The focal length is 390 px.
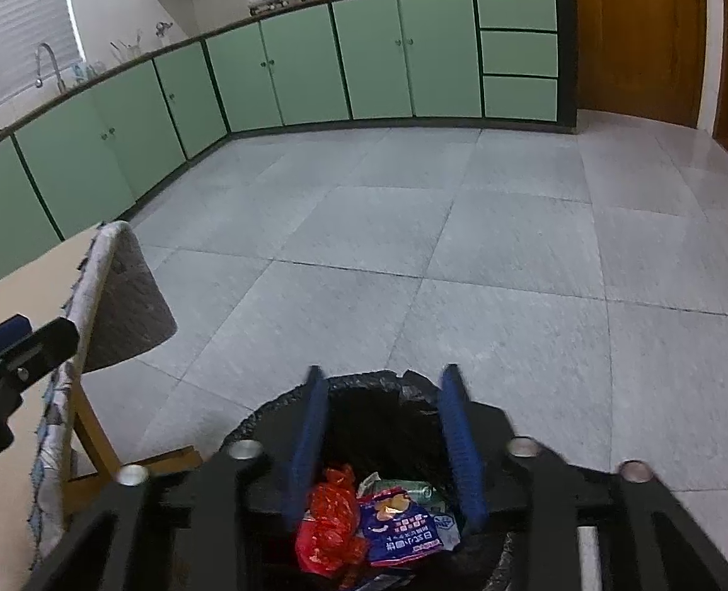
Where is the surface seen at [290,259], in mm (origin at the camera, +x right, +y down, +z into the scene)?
(-232, -114, 1213)

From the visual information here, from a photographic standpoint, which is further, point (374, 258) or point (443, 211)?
point (443, 211)

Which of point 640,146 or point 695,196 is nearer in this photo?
point 695,196

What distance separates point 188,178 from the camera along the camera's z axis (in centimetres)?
203.2

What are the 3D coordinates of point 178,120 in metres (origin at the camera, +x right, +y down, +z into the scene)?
(-1.132, -1.035, 1.968)

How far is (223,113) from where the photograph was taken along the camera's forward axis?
7.493 ft

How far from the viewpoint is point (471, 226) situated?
45.82 inches

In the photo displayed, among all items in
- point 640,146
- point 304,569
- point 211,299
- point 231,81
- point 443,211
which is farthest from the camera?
point 231,81

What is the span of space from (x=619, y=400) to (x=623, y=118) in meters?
1.92

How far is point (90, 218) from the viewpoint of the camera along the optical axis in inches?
61.75

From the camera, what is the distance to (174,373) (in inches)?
36.82

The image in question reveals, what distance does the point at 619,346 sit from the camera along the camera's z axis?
739 millimetres

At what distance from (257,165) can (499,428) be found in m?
2.04

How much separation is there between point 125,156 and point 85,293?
5.961 ft

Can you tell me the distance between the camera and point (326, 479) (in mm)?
514

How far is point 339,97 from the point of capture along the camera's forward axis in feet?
6.38

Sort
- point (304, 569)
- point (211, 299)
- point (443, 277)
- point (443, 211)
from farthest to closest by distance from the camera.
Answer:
point (443, 211) → point (211, 299) → point (443, 277) → point (304, 569)

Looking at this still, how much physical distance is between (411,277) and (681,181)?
4.166 ft

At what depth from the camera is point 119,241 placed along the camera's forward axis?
474mm

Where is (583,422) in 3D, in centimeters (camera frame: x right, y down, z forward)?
(42.5, 25.4, 64.0)

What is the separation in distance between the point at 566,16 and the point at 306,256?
5.059 feet

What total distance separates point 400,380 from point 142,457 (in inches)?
27.76

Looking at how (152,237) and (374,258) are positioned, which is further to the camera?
(152,237)
